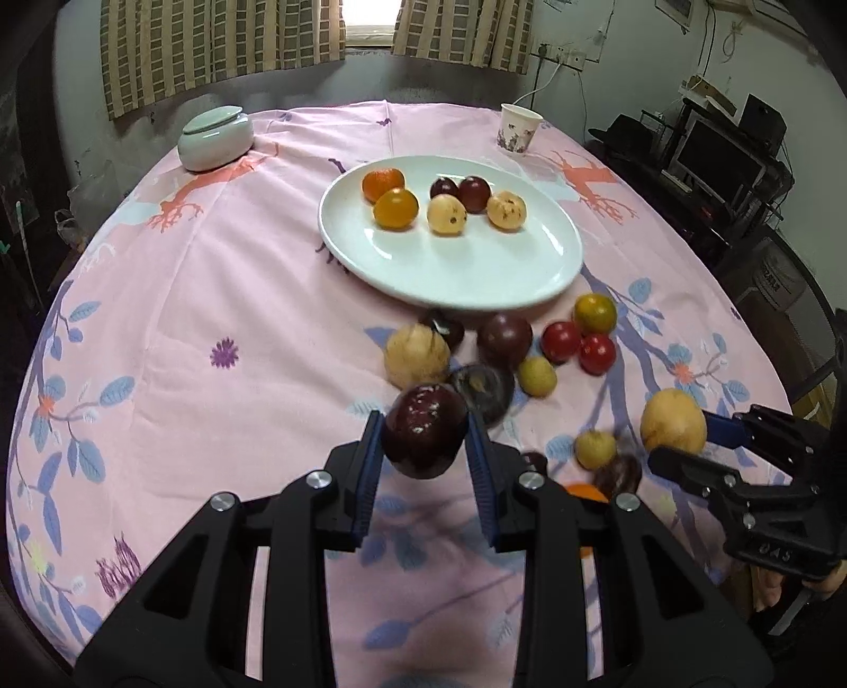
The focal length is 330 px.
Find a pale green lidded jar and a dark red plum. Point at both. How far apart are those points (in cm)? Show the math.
Pale green lidded jar: pixel (214, 136), depth ≈ 35.4 cm
Dark red plum: pixel (424, 431), depth ≈ 9.9 cm
Gap in the image plane ≈ 46.8 cm
Depth gap = 35.4 - 9.9 = 25.5 cm
Straight-line distance = √(gap in the image plane² + depth gap²) = √(46.8² + 25.5²) = 53.3 cm
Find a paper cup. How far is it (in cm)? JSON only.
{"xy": [518, 129], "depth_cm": 43.7}
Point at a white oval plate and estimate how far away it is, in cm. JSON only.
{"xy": [476, 274], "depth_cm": 27.8}
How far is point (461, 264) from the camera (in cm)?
28.4
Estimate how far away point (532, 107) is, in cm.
101.2
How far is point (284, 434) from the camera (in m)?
0.18
